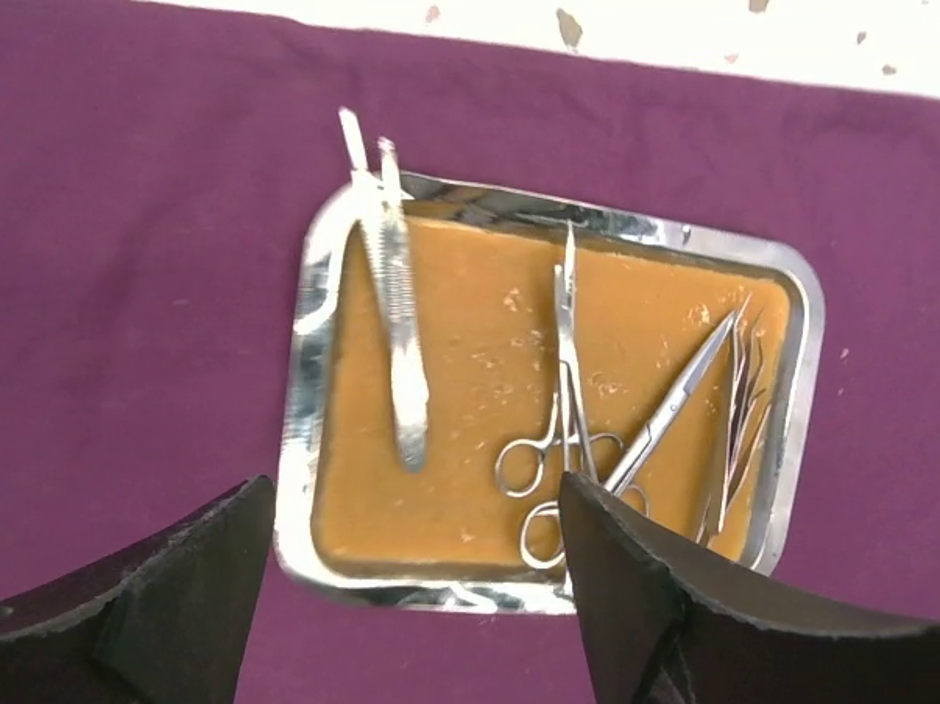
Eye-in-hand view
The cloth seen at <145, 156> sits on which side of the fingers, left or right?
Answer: For the cloth seen at <145, 156>, it's left.
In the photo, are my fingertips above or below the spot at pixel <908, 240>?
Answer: In the photo, the fingertips are below the spot at pixel <908, 240>.
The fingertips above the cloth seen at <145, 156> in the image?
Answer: No.
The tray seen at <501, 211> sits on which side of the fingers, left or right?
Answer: For the tray seen at <501, 211>, it's right.
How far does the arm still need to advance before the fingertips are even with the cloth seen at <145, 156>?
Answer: The cloth seen at <145, 156> is 14.2 cm ahead.
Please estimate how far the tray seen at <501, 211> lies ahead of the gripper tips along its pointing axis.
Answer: About 14.8 cm, forward only.
